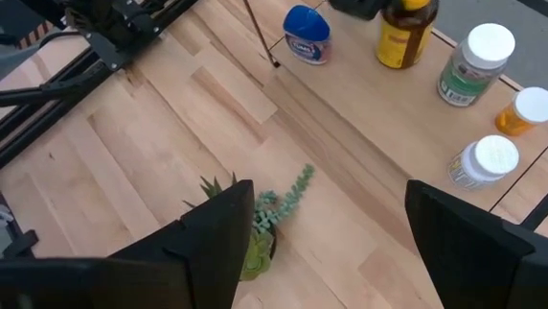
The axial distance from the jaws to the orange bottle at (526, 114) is 0.26 m.
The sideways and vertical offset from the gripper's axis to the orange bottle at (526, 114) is 0.25 m right and 0.05 m down.
